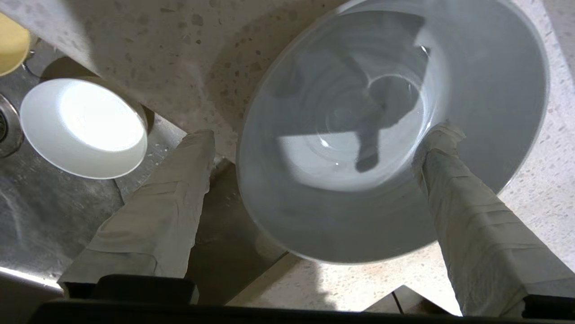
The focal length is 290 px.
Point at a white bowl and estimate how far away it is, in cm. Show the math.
Location: (82, 125)
Endpoints: (23, 129), (145, 128)
Size in the image = sqrt((145 - 23)**2 + (129 - 128)**2) = 122 px
Actual size ~ 13.7 cm
Depth = focal length * actual size / size in the image = 290 * 13.7 / 122 = 32.6 cm
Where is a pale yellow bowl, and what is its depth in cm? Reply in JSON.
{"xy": [15, 34], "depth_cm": 28.9}
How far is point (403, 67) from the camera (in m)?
0.15
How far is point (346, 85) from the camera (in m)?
0.15
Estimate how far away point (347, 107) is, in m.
0.16
